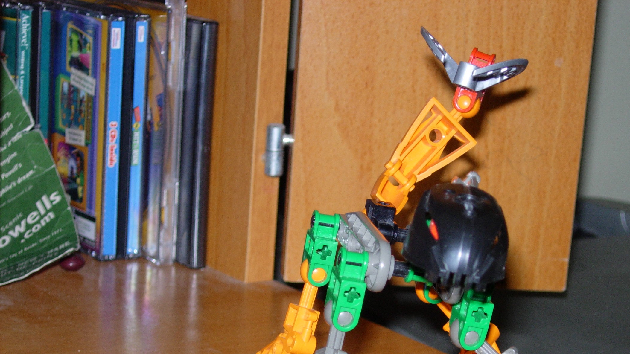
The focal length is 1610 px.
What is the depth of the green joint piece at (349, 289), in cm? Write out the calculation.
Edges: (355, 251), (337, 329)
Physical size ≈ 2.4 cm
Apparent size = √((355 - 337)² + (329 - 251)²) = 80 px
Distance = focal length × physical size / apparent size = 1610 × 2.4 / 80 = 48.3 cm
